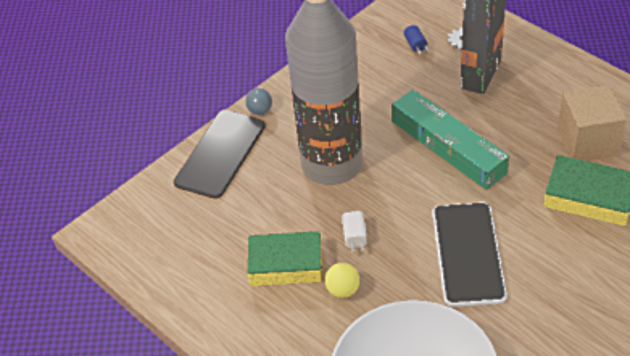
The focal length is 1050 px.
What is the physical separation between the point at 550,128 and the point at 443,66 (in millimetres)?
198

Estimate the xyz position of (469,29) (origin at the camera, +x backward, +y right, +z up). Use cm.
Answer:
(-146.4, 21.7, 20.8)

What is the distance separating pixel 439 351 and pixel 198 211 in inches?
15.36

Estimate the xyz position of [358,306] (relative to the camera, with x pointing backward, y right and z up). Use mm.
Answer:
(-1312, 54, -161)

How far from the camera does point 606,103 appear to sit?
1.413m

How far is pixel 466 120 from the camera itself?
59.54 inches

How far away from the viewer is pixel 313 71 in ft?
4.238

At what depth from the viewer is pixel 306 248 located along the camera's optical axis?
1338 millimetres

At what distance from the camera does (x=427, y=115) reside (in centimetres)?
147.2

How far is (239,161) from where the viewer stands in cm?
147.8

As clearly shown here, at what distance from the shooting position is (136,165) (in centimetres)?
235.6

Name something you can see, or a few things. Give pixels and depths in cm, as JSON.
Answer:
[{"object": "sponge", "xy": [284, 258], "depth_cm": 133.1}, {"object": "box", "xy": [484, 26], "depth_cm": 144.8}, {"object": "ball", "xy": [342, 281], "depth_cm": 129.3}, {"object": "phone", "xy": [219, 153], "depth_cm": 149.1}]

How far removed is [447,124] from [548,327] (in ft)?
1.090

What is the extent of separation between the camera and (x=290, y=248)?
134.0cm
